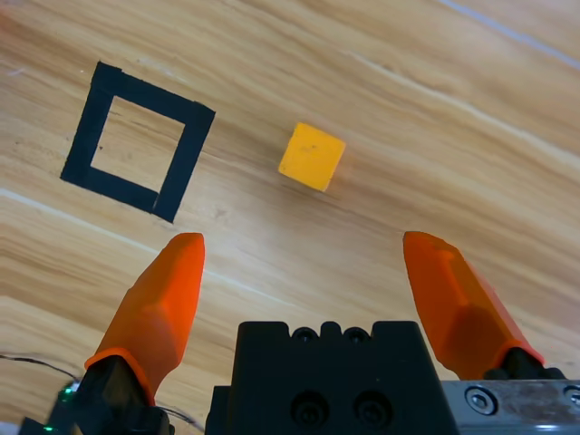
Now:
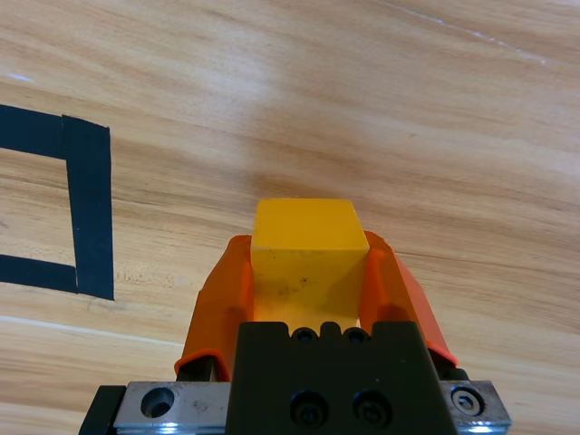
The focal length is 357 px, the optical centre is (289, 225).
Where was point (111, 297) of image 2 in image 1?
[171, 220]
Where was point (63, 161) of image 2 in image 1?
[183, 125]
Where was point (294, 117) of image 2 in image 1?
[310, 124]
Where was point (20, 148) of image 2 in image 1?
[163, 113]
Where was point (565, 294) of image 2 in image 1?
hidden
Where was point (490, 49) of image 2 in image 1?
[404, 109]
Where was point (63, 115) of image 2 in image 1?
[195, 101]
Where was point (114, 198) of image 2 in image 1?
[202, 150]
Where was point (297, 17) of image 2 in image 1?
[319, 79]
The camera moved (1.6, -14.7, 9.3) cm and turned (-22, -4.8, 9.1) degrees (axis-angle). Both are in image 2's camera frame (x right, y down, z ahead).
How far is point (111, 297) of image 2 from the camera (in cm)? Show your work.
Match in image 1: (171, 220)
Lens distortion: small
With the camera's turn undone = (171, 220) rotated by (22, 4.8, -9.1) degrees = (186, 96)
Disparity in y = 96 - 297 = -201 px
Pixels from centre = 96 - 225 = -129 px
Depth = (focal length * move down - pixels from centre * move ahead) / disparity = (357 * (-14.7) - (-129) * 9.3) / (-201) = (-5247.9 - (-1199.7)) / (-201) = -4048.2 / (-201) = 20.1 cm
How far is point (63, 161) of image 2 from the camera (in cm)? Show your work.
Match in image 1: (183, 125)
Lens distortion: small
With the camera's turn undone = (183, 125) rotated by (22, 4.8, -9.1) degrees = (168, -23)
Disparity in y = -23 - 161 = -184 px
Pixels from centre = -23 - 225 = -248 px
Depth = (focal length * move down - pixels from centre * move ahead) / disparity = (357 * (-14.7) - (-248) * 9.3) / (-184) = (-5247.9 - (-2306.4)) / (-184) = -2941.5 / (-184) = 16.0 cm
